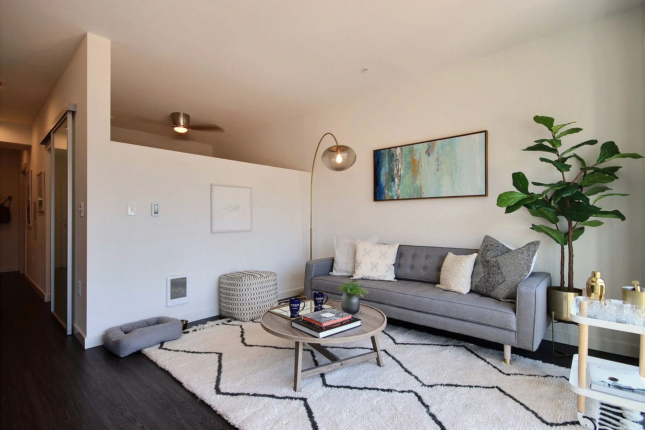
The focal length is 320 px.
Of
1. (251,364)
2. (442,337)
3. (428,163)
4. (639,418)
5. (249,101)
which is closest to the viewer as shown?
(639,418)

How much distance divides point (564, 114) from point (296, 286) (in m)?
3.74

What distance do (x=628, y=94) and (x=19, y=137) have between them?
7.99m

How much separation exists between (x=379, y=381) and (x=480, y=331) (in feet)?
3.15

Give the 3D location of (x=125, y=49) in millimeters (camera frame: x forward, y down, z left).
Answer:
(3100, -1612, 1912)

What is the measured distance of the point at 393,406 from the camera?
1849 millimetres

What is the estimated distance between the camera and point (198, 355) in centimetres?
256

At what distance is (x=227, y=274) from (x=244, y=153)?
3.03 metres

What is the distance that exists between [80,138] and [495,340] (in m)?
3.97

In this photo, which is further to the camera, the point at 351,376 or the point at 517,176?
the point at 517,176

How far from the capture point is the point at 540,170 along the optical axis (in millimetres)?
2969

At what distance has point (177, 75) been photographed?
3.67 metres

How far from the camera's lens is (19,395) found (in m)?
2.00

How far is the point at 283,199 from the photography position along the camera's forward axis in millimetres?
4605

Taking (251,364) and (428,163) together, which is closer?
(251,364)

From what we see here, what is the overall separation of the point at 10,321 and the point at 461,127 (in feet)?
17.4

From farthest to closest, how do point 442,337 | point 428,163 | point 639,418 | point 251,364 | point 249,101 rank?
point 249,101
point 428,163
point 442,337
point 251,364
point 639,418

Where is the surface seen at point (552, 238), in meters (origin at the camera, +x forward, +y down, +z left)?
(2.81, 0.21, -2.03)

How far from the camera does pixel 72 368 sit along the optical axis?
7.84ft

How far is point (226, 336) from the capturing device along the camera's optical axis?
118 inches

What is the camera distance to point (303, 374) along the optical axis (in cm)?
207

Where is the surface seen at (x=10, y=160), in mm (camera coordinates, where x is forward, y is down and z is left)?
(6695, -1146, 6550)

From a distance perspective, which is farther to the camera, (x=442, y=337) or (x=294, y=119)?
(x=294, y=119)
